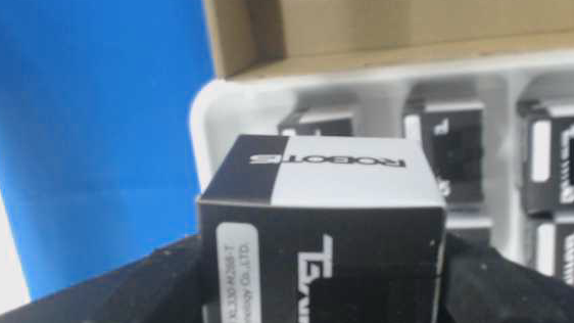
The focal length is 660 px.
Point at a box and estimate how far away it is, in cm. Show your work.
Position in the image: (323, 227)
Endpoints: (205, 285), (437, 285)
Apparent size = 437 − 205 = 232 px
Physical size ≈ 4.4 cm
Distance = focal length × physical size / apparent size = 660 × 4.4 / 232 = 12.5 cm
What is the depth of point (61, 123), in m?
0.487
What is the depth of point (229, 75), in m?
0.398
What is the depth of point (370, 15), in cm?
42.7
